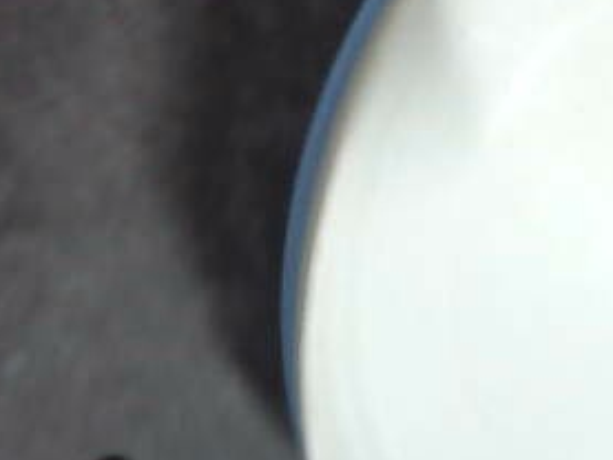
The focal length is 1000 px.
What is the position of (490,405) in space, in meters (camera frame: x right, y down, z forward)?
(0.039, 0.038, 0.212)

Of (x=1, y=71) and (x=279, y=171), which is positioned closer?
(x=1, y=71)

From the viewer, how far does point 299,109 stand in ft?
0.612

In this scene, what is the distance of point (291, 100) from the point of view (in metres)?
0.186

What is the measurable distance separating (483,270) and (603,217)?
0.030m

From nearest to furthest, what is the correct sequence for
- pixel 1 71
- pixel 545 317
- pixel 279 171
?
pixel 1 71 → pixel 279 171 → pixel 545 317

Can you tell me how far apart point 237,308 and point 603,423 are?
9.0 centimetres

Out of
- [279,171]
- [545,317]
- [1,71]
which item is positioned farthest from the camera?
[545,317]

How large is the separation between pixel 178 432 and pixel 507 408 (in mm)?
69

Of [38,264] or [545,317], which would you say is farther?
[545,317]

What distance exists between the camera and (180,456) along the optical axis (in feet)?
0.642

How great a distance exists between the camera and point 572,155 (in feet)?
0.659

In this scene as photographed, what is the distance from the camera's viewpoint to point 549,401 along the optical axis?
0.707 feet

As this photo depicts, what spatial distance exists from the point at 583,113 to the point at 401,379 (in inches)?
2.59

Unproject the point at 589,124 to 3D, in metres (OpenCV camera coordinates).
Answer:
(0.058, -0.022, 0.201)

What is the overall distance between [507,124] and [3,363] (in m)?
0.100

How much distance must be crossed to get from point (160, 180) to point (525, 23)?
2.90 inches

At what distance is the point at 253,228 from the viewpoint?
0.189m

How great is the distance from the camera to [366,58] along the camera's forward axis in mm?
156

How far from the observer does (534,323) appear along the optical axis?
0.687 feet

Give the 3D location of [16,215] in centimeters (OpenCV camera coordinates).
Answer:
(-4.7, -0.2, 17.5)

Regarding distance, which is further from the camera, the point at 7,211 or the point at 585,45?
the point at 585,45

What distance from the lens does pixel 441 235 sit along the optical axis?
0.197 meters
